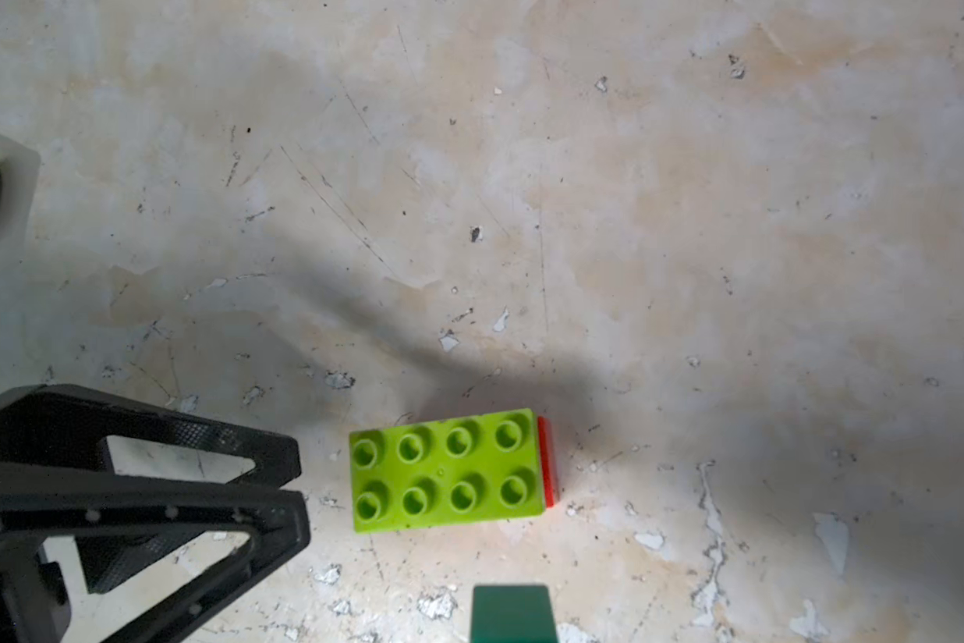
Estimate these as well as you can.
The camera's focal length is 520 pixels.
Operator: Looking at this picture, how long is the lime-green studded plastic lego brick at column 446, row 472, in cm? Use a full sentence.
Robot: The overall length of the lime-green studded plastic lego brick at column 446, row 472 works out to 6.2 centimeters.
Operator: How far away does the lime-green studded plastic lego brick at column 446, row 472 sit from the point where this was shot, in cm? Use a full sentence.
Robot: The distance from the camera to the lime-green studded plastic lego brick at column 446, row 472 is 16.4 centimeters.
